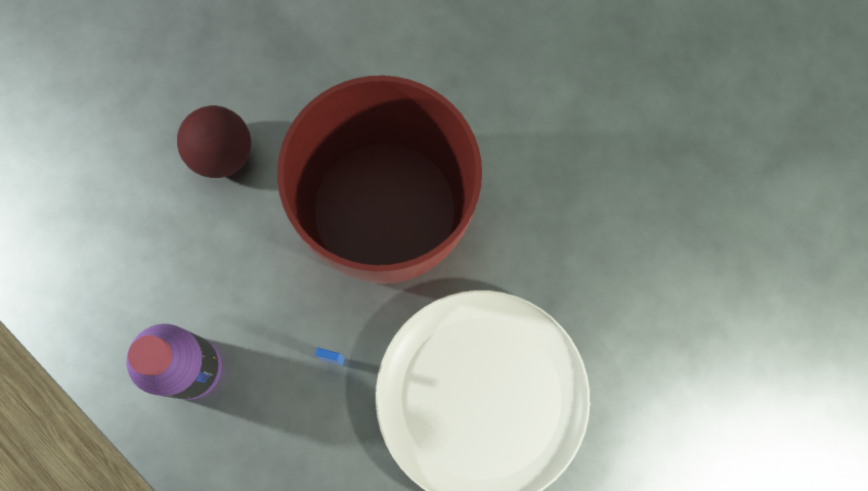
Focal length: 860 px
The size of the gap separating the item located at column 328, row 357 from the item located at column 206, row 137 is 18.4cm.
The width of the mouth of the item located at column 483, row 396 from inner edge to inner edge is 18.7cm.
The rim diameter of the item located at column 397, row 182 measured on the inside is 15.5cm.
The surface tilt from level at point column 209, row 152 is 37°.
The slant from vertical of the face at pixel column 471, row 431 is 90°.
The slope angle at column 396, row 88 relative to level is 89°.
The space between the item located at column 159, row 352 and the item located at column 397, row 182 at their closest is 11.9cm.
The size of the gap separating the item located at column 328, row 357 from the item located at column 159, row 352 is 9.0cm.
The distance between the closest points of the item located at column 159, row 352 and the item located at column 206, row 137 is 14.3cm.
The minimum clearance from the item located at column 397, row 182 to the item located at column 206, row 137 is 5.8cm.
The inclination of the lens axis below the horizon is 77°.
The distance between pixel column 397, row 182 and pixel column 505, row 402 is 22.8cm.
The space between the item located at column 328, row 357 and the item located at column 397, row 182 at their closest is 6.5cm.
